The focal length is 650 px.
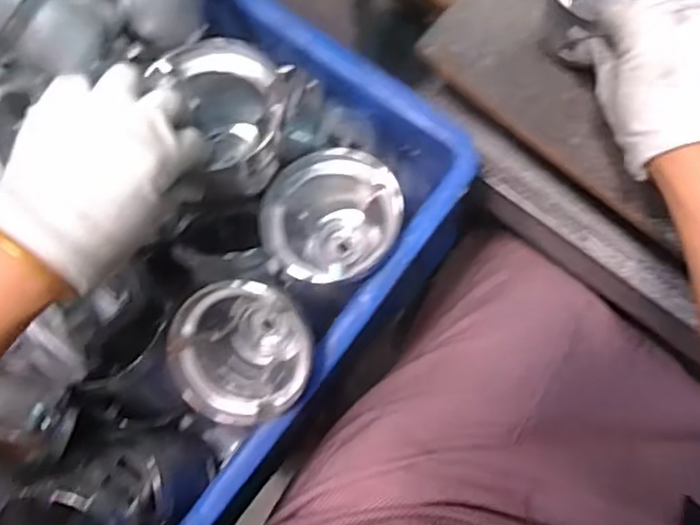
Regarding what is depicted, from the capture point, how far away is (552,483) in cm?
54.9

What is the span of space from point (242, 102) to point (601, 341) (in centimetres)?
41.6

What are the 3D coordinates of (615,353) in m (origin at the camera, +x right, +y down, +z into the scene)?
(0.258, 0.089, 0.637)

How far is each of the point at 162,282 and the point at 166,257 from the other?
0.75 inches

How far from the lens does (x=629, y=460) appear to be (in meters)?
0.58

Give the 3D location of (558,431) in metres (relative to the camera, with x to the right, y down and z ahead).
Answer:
(0.187, 0.152, 0.586)

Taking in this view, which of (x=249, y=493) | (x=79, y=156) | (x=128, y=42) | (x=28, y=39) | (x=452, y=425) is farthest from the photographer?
(x=249, y=493)

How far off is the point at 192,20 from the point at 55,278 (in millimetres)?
262

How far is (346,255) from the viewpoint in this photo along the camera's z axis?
1.661 feet

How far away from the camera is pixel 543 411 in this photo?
593mm

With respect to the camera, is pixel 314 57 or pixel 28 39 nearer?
pixel 28 39

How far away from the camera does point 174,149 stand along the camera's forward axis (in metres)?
0.35

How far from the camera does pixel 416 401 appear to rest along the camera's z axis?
1.827ft

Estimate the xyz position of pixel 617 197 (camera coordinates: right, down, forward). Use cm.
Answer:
(19.5, -4.7, 47.5)

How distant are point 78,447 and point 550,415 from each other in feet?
1.30

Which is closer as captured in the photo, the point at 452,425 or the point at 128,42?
the point at 128,42

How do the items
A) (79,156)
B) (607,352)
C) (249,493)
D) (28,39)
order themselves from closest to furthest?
(79,156)
(28,39)
(607,352)
(249,493)

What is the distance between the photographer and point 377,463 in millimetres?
527

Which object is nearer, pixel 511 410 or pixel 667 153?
pixel 667 153

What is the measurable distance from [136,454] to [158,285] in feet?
0.40

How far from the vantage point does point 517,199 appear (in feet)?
1.75

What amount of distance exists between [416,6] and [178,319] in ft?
1.19

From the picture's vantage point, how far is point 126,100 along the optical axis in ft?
1.12
